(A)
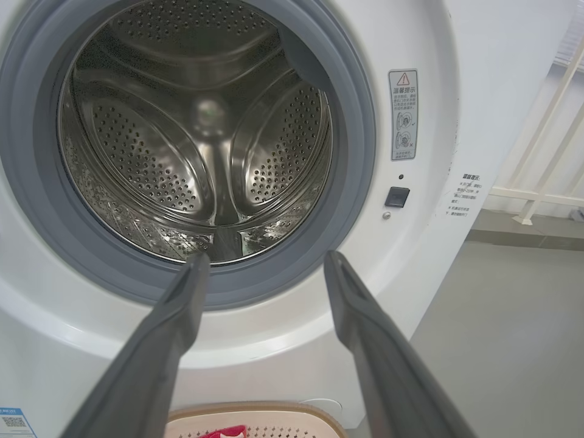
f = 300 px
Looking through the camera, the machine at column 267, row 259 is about 14.6 in away.
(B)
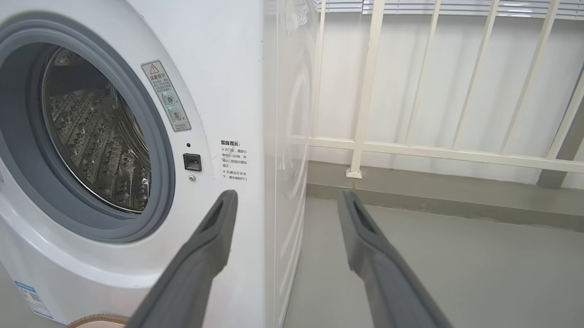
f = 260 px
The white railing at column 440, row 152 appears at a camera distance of 46.7 in.
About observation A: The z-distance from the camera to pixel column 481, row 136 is 11.0 in.
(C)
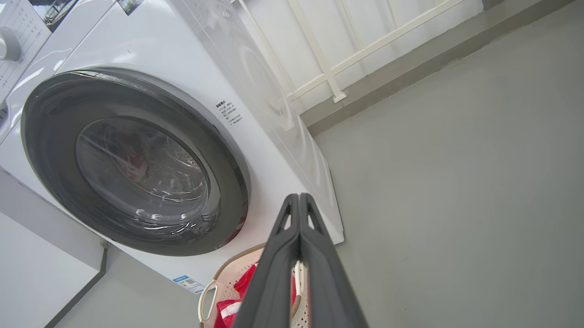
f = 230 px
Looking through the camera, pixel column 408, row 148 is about 32.9 in away.
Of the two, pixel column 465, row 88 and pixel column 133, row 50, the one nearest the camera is pixel column 133, row 50.
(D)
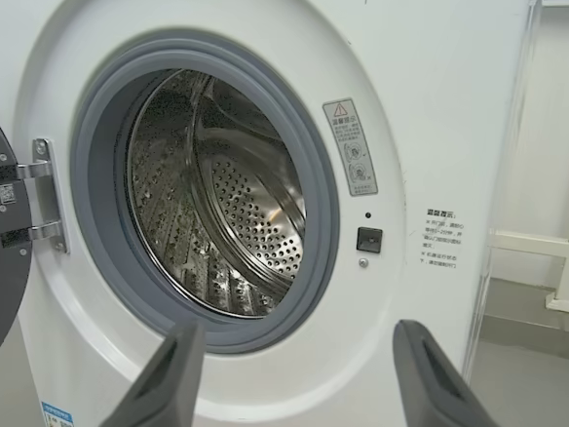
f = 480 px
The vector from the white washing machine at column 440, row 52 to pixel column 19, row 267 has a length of 20.2 in.
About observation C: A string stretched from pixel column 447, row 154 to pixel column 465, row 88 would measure 16.5 in.
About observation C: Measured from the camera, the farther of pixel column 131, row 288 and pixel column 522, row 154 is pixel column 131, row 288.
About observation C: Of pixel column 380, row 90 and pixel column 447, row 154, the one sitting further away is pixel column 380, row 90.
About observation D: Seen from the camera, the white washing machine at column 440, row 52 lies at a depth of 14.4 in.
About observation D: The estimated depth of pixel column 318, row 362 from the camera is 19.1 in.
